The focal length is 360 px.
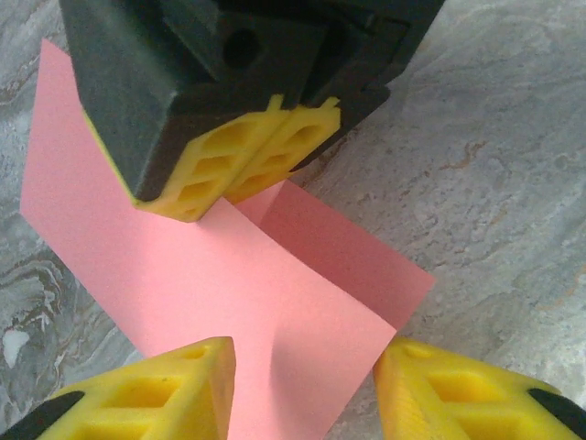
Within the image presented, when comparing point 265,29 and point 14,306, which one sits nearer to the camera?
point 265,29

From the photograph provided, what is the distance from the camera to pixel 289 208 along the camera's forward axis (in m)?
0.14

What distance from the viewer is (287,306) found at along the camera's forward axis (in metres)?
0.10

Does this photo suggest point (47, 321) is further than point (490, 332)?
Yes

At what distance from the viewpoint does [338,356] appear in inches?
3.51

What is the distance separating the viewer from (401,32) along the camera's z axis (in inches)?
2.41

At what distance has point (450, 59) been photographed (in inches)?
4.91

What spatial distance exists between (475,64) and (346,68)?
85 mm

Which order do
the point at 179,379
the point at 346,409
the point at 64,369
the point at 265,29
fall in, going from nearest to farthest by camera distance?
the point at 265,29, the point at 179,379, the point at 346,409, the point at 64,369

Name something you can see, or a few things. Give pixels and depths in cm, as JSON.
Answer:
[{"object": "sheet", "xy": [210, 275], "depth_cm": 11.0}]

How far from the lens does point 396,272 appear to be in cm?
12.1

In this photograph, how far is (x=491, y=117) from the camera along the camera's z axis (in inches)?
4.64

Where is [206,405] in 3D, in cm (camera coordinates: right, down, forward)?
(-1.8, 3.6, 6.9)

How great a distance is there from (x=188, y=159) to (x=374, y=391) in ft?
0.33

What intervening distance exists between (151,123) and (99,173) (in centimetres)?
9.4

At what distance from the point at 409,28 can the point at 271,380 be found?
0.300ft

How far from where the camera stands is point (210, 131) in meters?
0.06

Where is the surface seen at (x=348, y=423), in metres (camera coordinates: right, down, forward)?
(0.018, 0.070, 0.123)
